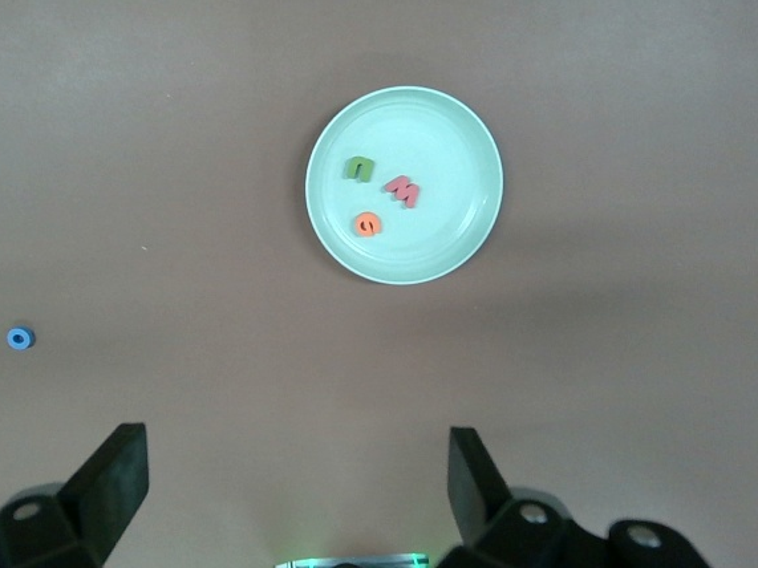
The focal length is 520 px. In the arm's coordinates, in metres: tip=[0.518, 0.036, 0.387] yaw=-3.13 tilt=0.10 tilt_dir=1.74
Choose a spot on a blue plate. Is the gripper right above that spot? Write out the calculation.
Blue plate: at (408, 157)
Where the gripper would land: (316, 234)
Gap right in the picture: about 0.095 m
Gap up in the picture: about 0.075 m
Picture right, in the arm's axes = (cos(yaw), sin(yaw)) = (cos(-3.13), sin(-3.13)) = (-1.000, -0.012)
Picture up, in the arm's axes = (-sin(yaw), cos(yaw)) = (0.012, -1.000)
Move = gap right * picture right + gap up * picture up = 0.095 * (-1.000, -0.012) + 0.075 * (0.012, -1.000) = (-0.094, -0.076) m
Target = tip + move = (0.518, 0.036) + (-0.094, -0.076) = (0.424, -0.040) m
Distance to move = sqrt((-0.094)^2 + (-0.076)^2) = 0.121 m
Lined up (within 0.02 m)? 0.121 >= 0.02, so no
